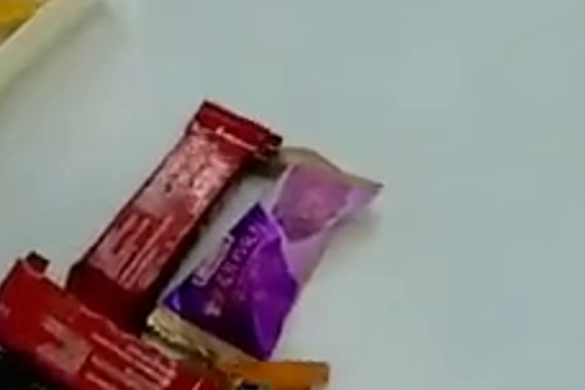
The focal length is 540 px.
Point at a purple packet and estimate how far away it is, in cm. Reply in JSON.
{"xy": [239, 298], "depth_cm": 16.5}
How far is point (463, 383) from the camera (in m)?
0.160
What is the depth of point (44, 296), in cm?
16.6
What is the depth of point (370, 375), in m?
0.163
